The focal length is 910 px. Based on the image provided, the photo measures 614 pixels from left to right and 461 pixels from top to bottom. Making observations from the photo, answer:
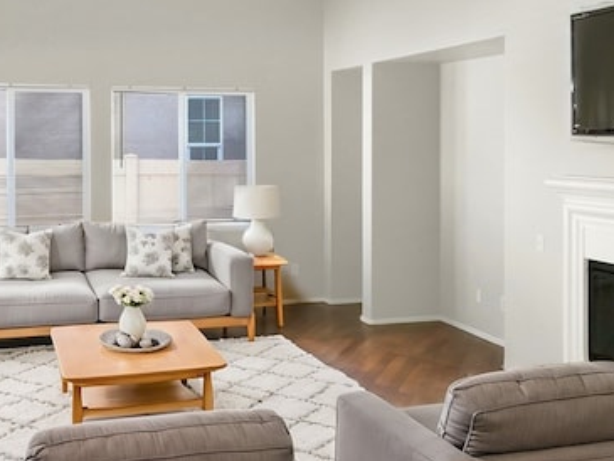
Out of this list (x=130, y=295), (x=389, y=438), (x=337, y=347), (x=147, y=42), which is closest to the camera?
(x=389, y=438)

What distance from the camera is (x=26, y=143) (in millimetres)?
7727

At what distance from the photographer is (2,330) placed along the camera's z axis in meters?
6.29

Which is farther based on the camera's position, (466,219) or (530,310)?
(466,219)

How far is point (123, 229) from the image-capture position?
7354 millimetres

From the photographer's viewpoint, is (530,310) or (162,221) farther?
(162,221)

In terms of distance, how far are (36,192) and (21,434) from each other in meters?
3.57

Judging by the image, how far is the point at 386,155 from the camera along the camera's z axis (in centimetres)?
751

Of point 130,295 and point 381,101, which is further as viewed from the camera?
point 381,101

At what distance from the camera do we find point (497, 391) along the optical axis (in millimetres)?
2490

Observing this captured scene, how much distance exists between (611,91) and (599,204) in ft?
1.84

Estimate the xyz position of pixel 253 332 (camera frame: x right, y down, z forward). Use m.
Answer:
(-0.40, 0.76, 6.78)

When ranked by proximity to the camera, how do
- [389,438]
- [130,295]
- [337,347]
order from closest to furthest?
[389,438], [130,295], [337,347]

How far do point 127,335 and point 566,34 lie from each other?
2.93 m

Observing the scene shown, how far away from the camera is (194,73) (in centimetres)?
809

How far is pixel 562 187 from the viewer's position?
486 cm

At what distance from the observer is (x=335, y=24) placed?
816cm

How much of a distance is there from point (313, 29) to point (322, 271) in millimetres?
2246

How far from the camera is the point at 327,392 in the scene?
5.42m

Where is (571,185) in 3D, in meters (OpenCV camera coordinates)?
(1.38, -0.23, 4.77)

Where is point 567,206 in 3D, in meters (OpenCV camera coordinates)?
(1.39, -0.13, 4.86)

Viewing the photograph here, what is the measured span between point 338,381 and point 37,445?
374 centimetres

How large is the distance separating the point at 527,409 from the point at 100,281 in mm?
4839
